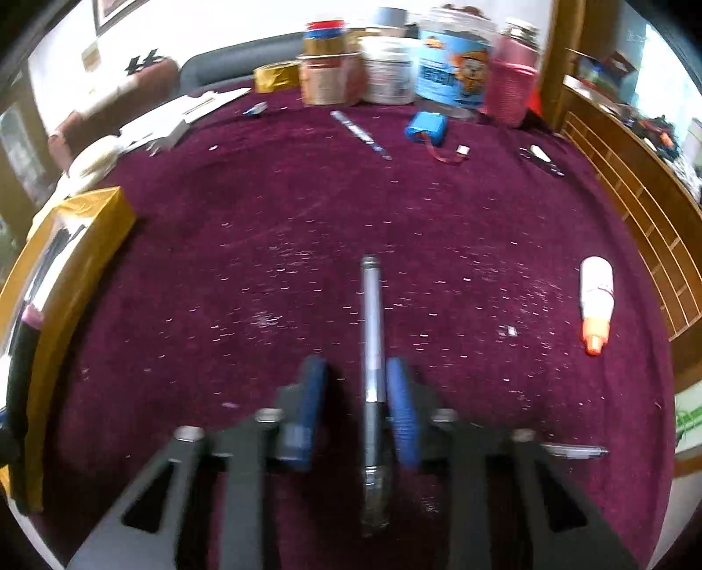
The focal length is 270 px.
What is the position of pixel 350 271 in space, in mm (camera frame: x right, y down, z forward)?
(0, -8, 158)

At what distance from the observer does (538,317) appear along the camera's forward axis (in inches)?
5.43

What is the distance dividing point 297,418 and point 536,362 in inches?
5.17

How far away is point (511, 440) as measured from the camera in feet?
0.20

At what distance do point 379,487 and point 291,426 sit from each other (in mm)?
60

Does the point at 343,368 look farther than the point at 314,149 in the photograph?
No

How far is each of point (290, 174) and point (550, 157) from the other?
31.3 centimetres

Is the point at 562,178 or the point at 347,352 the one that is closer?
the point at 347,352

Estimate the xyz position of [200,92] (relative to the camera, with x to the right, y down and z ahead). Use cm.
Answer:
(-38.5, -49.9, 47.9)

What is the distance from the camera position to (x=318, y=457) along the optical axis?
0.336 feet

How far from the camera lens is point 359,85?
0.978 feet

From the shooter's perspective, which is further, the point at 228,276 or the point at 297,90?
the point at 297,90

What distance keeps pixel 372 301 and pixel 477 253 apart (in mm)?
81

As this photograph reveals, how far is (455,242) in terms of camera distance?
17.1 centimetres

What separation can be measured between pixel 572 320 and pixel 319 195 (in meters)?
0.21

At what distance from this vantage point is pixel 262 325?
0.459 ft

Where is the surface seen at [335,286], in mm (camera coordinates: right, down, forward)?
(-9, 1, 153)

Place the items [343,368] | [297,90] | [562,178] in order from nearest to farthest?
1. [343,368]
2. [562,178]
3. [297,90]

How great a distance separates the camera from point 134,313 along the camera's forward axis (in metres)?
0.14

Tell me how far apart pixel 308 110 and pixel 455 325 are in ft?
1.09

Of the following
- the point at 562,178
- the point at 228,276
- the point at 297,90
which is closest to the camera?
the point at 228,276

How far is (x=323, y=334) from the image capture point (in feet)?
0.45

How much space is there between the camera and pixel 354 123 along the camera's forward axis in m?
0.28
